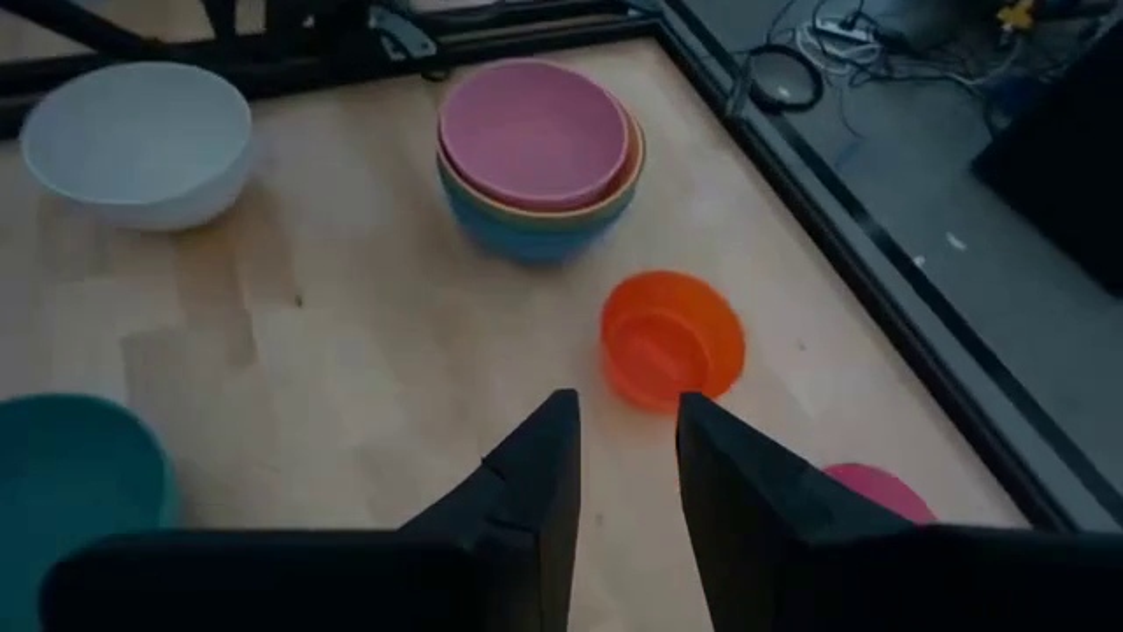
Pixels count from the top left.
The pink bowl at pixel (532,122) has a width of 141 mm.
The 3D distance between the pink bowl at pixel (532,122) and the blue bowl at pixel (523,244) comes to 107 mm.
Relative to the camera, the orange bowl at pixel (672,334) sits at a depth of 496 mm.
